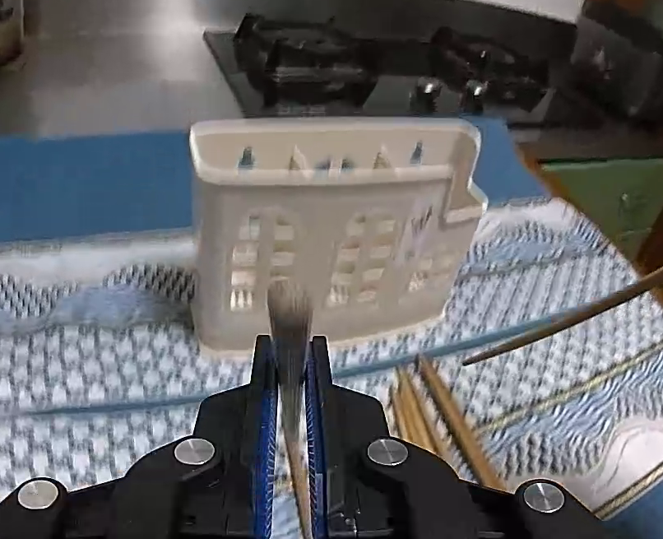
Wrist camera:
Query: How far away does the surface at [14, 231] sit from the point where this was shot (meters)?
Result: Its depth is about 0.381 meters.
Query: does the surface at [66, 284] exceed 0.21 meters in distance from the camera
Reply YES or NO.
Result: YES
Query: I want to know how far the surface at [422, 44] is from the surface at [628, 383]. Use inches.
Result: roughly 37.1 inches
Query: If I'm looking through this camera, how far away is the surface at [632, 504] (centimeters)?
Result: Looks like 29.4 centimeters.
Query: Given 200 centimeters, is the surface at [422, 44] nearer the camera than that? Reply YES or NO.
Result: YES
